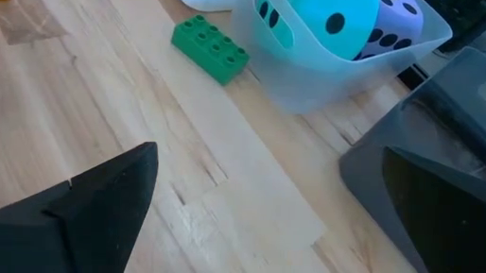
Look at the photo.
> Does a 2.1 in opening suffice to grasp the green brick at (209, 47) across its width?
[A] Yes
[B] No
[A] Yes
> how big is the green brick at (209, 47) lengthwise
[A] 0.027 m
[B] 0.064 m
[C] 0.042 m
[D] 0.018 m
[B] 0.064 m
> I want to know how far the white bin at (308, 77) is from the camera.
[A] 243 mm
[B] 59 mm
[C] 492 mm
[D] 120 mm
[A] 243 mm
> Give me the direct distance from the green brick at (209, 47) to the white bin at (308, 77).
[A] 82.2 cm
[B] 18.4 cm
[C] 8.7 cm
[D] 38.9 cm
[C] 8.7 cm
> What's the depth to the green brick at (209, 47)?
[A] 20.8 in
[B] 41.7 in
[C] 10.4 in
[C] 10.4 in
